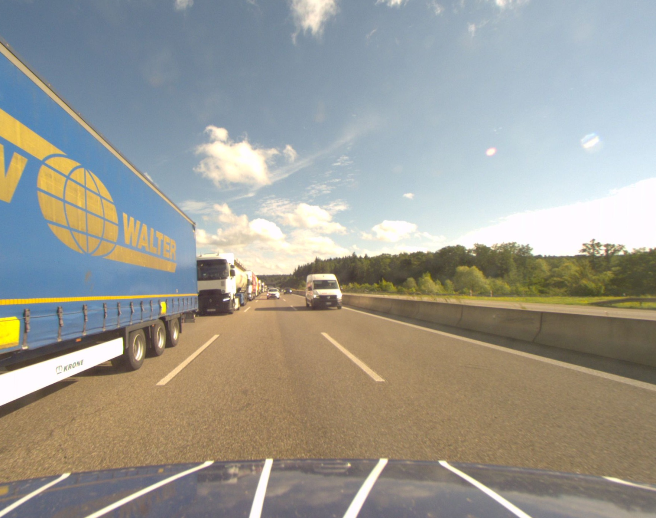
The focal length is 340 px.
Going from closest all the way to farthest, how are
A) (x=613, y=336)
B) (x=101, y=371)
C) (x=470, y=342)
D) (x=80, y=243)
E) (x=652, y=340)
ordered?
(x=80, y=243)
(x=101, y=371)
(x=652, y=340)
(x=613, y=336)
(x=470, y=342)

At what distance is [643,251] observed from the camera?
209 feet

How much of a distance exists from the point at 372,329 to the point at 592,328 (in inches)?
245

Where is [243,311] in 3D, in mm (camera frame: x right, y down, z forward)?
(-6201, 3748, 23359)

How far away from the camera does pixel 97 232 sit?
4569mm

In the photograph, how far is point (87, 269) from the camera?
4.37m

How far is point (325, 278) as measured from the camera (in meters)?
26.1

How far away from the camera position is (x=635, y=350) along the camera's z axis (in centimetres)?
719

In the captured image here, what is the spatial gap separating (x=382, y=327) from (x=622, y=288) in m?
60.8

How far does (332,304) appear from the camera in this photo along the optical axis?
80.0 feet

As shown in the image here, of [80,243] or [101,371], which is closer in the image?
[80,243]

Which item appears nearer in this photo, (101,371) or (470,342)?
(101,371)

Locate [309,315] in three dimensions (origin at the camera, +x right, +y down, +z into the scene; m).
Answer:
(-1.17, 3.24, 19.29)

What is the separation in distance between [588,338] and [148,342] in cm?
948

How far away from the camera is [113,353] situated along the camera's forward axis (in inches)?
197

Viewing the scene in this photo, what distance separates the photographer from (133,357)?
596 cm

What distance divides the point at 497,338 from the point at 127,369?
9826mm

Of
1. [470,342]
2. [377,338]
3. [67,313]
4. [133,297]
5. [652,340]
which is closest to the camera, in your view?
[67,313]

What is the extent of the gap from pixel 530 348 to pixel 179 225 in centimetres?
980

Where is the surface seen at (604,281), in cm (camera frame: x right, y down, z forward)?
(4232, 387, 6149)

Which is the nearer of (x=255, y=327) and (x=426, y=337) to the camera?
(x=426, y=337)

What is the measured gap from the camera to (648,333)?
7.05 metres

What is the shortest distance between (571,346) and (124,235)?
9.67 m
